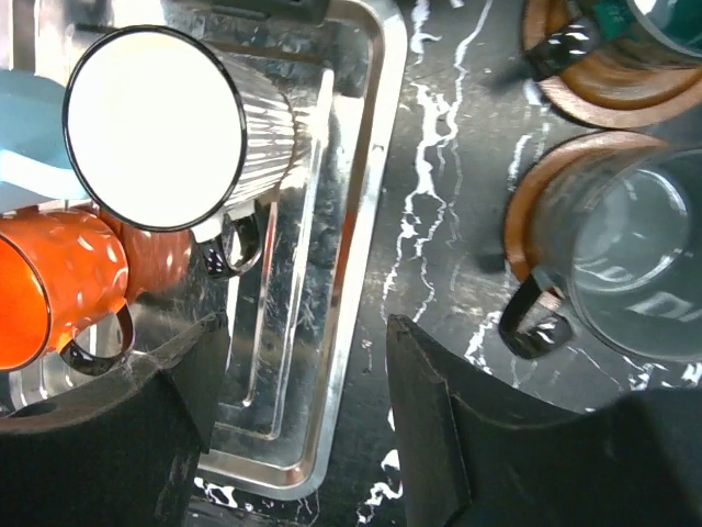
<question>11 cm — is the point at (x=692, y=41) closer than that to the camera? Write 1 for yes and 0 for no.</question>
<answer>0</answer>
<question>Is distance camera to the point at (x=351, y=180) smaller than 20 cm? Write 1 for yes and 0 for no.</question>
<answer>0</answer>
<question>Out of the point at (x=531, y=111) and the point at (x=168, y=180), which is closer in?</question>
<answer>the point at (x=168, y=180)</answer>
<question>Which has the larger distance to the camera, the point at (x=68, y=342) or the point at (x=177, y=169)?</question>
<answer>the point at (x=68, y=342)</answer>
